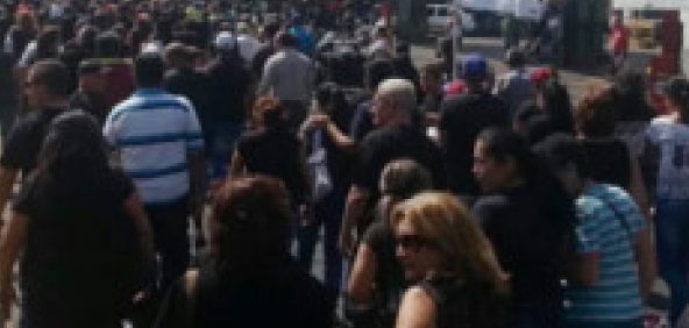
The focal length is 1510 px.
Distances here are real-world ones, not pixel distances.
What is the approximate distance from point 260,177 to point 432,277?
63 centimetres

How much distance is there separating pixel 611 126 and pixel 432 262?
124 inches

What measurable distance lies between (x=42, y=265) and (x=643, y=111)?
15.9ft

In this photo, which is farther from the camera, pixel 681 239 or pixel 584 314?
pixel 681 239

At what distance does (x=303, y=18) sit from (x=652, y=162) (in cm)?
1542

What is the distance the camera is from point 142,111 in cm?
817

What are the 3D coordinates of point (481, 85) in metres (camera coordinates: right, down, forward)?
(0.86, -0.50, 9.50)

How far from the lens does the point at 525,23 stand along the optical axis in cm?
3529

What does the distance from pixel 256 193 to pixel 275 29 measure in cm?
1224

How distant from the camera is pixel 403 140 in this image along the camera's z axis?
782 centimetres

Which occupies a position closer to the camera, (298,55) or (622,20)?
(298,55)

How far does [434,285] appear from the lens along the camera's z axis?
4.18 metres

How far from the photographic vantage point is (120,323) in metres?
6.21

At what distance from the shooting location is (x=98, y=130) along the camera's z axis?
6.26 metres

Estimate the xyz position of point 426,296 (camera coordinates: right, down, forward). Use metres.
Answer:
(0.22, 0.36, 4.15)

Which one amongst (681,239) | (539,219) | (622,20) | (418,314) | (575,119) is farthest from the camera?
(622,20)

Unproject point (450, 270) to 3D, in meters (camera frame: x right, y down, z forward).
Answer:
(0.29, 0.29, 4.18)

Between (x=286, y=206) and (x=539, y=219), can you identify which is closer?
(x=286, y=206)

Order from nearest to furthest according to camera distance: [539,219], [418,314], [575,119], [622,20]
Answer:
[418,314], [539,219], [575,119], [622,20]

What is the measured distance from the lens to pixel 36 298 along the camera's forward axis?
20.0 feet

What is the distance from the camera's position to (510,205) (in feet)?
18.0

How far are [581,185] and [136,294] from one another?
6.18 ft

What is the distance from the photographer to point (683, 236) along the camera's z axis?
9428mm
